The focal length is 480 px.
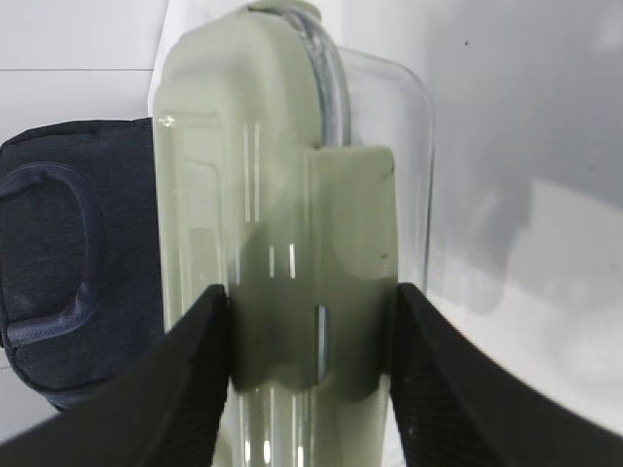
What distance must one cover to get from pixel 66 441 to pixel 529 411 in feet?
0.202

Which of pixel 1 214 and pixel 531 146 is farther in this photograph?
pixel 1 214

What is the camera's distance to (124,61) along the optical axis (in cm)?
75.4

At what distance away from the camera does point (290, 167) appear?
0.087 meters

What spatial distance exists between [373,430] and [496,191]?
9.1cm

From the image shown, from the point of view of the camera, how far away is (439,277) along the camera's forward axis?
0.191m

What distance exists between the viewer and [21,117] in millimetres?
814

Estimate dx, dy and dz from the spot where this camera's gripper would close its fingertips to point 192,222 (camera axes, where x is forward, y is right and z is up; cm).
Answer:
(1.3, -3.3, 2.4)

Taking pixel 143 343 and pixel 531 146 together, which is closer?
pixel 531 146

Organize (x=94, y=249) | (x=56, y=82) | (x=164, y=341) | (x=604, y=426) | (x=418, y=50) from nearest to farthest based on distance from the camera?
(x=164, y=341) → (x=604, y=426) → (x=418, y=50) → (x=94, y=249) → (x=56, y=82)

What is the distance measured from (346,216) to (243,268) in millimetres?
23

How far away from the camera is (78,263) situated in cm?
33.7

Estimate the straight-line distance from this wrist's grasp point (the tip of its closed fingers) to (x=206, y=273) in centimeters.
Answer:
3.1

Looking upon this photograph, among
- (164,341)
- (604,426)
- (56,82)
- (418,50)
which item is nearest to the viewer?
(164,341)

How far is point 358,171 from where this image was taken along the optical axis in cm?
9.0

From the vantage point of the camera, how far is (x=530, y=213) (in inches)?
5.83

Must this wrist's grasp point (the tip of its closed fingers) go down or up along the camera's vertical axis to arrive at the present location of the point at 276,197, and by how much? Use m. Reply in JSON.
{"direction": "up", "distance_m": 0.029}

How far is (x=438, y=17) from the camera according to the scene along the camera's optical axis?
6.81 inches

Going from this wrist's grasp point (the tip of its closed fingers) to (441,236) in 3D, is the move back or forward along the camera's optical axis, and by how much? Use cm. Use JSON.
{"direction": "forward", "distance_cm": 6.6}

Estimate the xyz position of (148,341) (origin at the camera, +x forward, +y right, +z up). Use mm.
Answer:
(353, -121, -92)

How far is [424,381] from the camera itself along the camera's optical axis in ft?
0.283

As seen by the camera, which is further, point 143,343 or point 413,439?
point 143,343

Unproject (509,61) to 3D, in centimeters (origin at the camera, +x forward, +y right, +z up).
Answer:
(14.8, 6.0, 4.7)

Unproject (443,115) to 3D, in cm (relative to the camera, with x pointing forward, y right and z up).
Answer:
(17.7, 4.8, 3.7)

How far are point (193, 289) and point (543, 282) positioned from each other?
0.348 feet

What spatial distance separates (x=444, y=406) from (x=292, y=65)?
6.3 centimetres

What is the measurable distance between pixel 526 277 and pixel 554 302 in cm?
1.1
